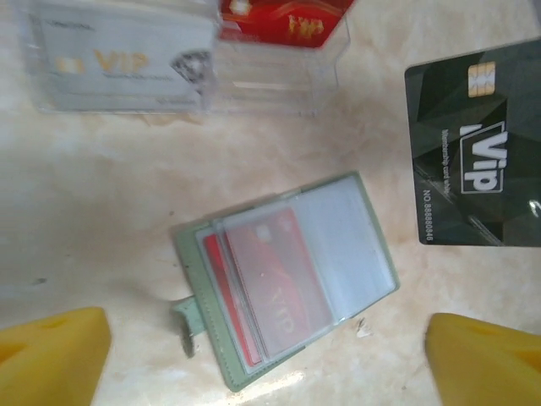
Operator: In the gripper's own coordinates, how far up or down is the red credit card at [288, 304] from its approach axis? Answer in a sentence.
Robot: The up/down move of the end effector in its own frame that lines it up with the red credit card at [288, 304] is 84 mm down.
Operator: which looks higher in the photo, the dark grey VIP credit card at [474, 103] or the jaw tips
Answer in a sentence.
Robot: In the photo, the dark grey VIP credit card at [474, 103] appears higher than the jaw tips.
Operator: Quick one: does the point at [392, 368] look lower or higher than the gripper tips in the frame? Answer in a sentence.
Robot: The point at [392, 368] is lower in the frame.
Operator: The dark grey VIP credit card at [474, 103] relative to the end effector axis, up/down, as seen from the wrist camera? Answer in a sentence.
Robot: In tool coordinates, the vertical delta from the gripper's pointing axis to the dark grey VIP credit card at [474, 103] is 51 mm up.
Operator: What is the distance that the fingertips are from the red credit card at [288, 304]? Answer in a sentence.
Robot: From the end effector fingertips to the red credit card at [288, 304] it is 133 mm.
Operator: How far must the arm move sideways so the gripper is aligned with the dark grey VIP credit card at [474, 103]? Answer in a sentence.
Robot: The lateral shift required before the jaws line up with the dark grey VIP credit card at [474, 103] is 81 mm to the right.
